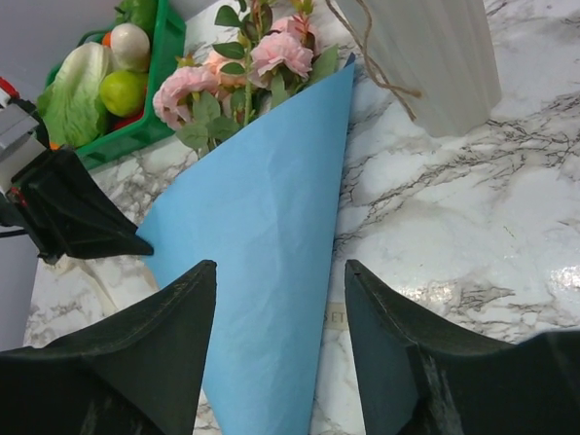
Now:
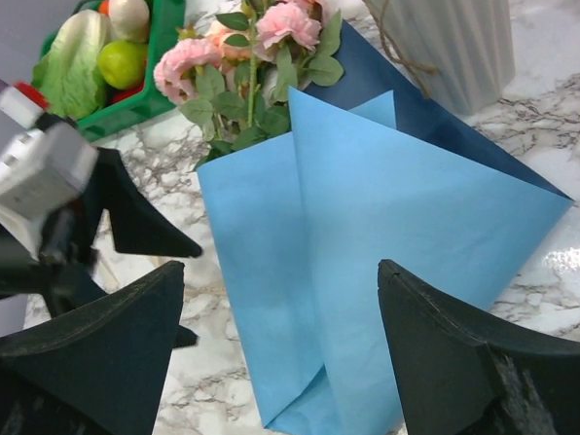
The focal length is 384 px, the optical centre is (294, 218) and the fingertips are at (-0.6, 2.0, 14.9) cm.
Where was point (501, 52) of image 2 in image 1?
[485, 75]
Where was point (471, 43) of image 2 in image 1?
[454, 67]
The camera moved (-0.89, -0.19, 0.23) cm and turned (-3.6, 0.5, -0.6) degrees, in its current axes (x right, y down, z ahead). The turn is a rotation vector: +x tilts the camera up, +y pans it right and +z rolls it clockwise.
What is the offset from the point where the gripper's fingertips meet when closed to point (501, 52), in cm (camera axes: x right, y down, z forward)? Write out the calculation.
Match in image 1: (485, 75)
Lens distortion: small
Without the rotation = (485, 75) rotated by (3.6, -0.5, 0.6) degrees = (487, 50)
Disparity in x = 487 - 501 = -14 px
Pixels from centre = 487 - 294 = 193 px
Depth = (focal length · move right - pixels from centre · move ahead) / disparity = (384 · (-0.89) - 193 · 0.23) / (-14) = (-341.76 - 44.39) / (-14) = -386.15 / (-14) = 27.6 cm
Right of the camera ≈ 15.1 cm
Down from the camera ≈ -12.1 cm
Offset = (right, down, depth) - fingertips = (15.1, -12.1, 27.6) - (-0.6, 2.0, 14.9) = (15.7, -14.1, 12.7) cm
Between the fingers? no
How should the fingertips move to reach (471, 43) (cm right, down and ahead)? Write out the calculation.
Match in image 1: (454, 67)
Lens distortion: small
Without the rotation = (454, 67) rotated by (3.6, -0.5, 0.6) degrees = (456, 41)
Disparity in x = 456 - 471 = -15 px
Pixels from centre = 456 - 294 = 162 px
Depth = (focal length · move right - pixels from centre · move ahead) / disparity = (384 · (-0.89) - 162 · 0.23) / (-15) = (-341.76 - 37.26) / (-15) = -379.02 / (-15) = 25.3 cm
Right of the camera ≈ 11.8 cm
Down from the camera ≈ -11.7 cm
Offset = (right, down, depth) - fingertips = (11.8, -11.7, 25.3) - (-0.6, 2.0, 14.9) = (12.4, -13.7, 10.4) cm
Between the fingers? no
